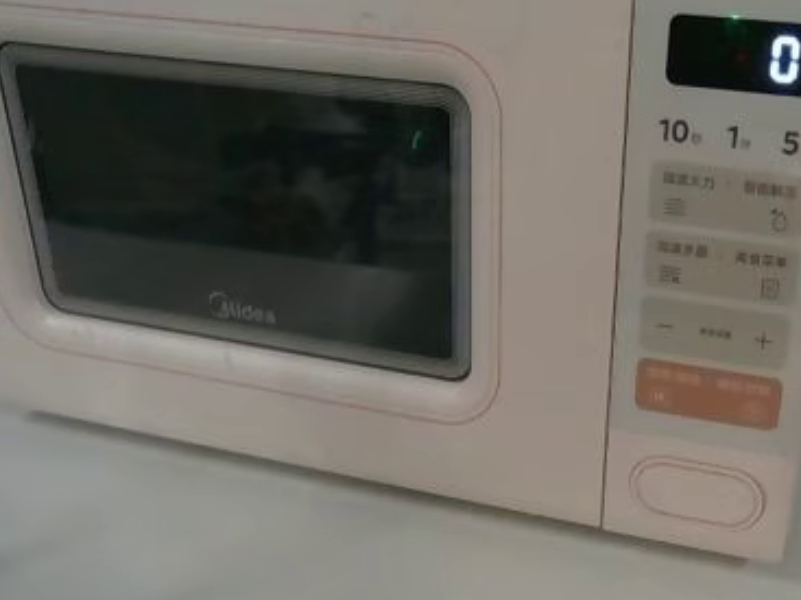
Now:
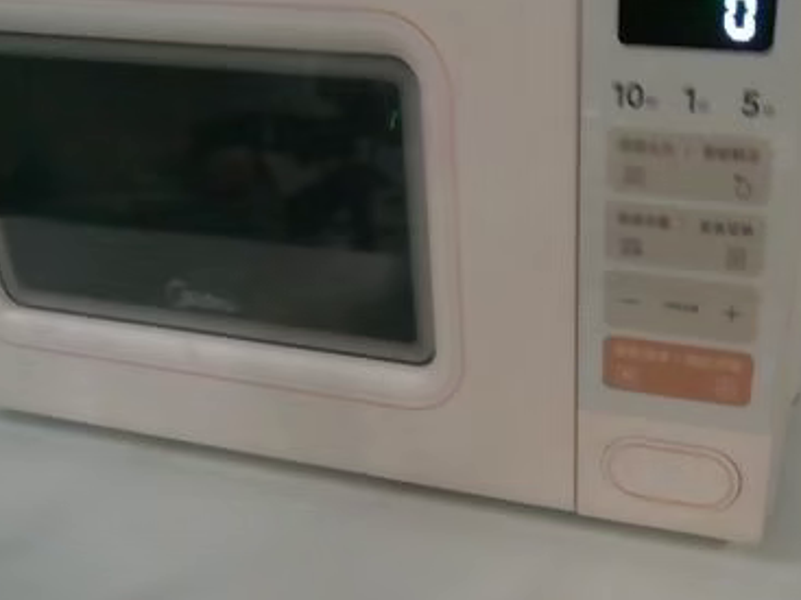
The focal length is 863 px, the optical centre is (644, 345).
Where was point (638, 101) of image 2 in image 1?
[682, 137]
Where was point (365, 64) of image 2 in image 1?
[419, 91]
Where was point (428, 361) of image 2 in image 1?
[463, 377]
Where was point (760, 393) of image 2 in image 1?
[787, 417]
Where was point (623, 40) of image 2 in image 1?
[671, 79]
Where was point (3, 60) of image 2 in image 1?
[63, 74]
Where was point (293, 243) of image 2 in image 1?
[336, 259]
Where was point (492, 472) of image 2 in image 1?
[520, 487]
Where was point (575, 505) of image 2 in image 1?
[600, 520]
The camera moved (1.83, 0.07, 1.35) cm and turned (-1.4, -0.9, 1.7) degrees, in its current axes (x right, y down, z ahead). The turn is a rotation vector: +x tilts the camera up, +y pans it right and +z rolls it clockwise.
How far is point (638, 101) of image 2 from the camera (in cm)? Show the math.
In image 1: (682, 137)
Lens distortion: small
Without the rotation = (682, 137) rotated by (1.4, 0.9, -1.7) degrees = (689, 113)
Parallax in x = 689 − 638 = 51 px
Pixels from centre = 689 − 644 = 45 px
Depth = (focal length × move right − pixels from centre × move ahead) ÷ parallax = (863 × 1.83 − 45 × 1.35) ÷ 51 = (1579.29 − 60.75) ÷ 51 = 1518.54 ÷ 51 = 29.8 cm
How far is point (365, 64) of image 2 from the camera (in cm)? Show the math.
In image 1: (419, 91)
Lens distortion: small
Without the rotation = (419, 91) rotated by (1.4, 0.9, -1.7) degrees = (424, 76)
Parallax in x = 424 − 365 = 59 px
Pixels from centre = 424 − 644 = -220 px
Depth = (focal length × move right − pixels from centre × move ahead) ÷ parallax = (863 × 1.83 − (-220) × 1.35) ÷ 59 = (1579.29 − (-297)) ÷ 59 = 1876.29 ÷ 59 = 31.8 cm
